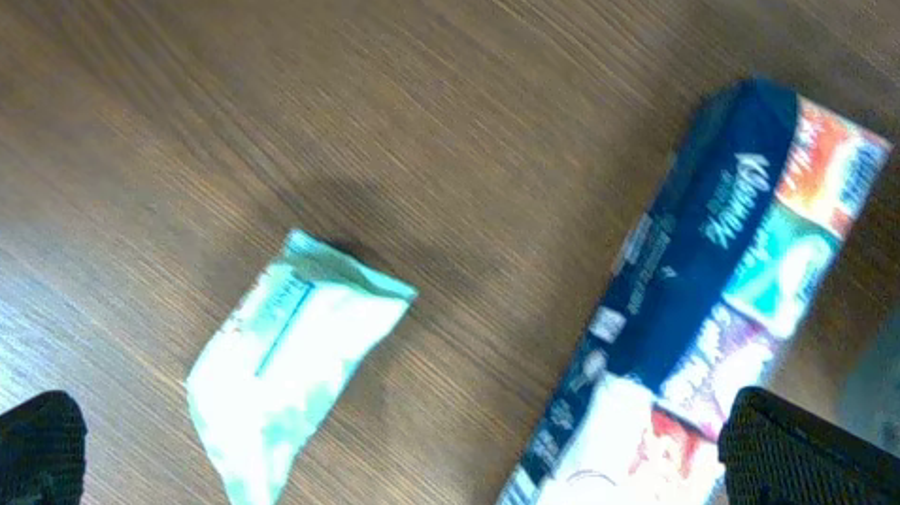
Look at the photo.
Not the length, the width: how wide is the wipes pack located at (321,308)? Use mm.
65
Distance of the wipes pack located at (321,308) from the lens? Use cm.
27.8
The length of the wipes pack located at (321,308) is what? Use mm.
116
